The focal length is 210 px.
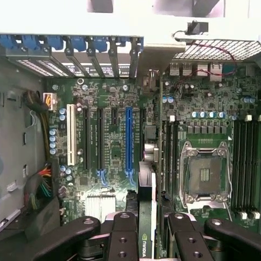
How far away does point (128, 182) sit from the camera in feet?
1.045

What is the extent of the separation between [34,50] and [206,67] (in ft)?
0.684

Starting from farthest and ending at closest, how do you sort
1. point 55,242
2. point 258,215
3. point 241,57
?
point 258,215 → point 241,57 → point 55,242

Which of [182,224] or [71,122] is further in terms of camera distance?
[71,122]

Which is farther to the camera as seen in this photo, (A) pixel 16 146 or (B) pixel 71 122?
(B) pixel 71 122

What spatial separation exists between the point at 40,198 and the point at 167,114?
203 millimetres

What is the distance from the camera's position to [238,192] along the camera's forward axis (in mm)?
321

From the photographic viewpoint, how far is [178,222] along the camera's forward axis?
10.0 centimetres

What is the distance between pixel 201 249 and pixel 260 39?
166 mm

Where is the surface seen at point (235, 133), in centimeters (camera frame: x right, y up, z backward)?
(15.9, -0.5, -31.6)

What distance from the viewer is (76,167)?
315 mm

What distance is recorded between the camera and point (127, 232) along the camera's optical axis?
3.53 inches

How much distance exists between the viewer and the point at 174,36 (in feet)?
0.533

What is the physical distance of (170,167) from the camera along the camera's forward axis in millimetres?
319

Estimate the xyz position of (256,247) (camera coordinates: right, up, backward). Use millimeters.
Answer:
(48, -45, -79)

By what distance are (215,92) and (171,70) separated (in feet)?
0.251

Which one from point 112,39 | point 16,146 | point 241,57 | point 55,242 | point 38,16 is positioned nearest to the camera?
point 55,242

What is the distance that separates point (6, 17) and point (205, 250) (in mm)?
190

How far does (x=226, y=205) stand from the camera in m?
0.311

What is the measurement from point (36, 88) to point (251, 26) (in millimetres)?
253

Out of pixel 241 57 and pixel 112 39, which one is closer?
pixel 112 39

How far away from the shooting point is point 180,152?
31.9cm

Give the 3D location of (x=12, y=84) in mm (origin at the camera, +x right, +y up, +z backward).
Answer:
(-124, 48, -228)
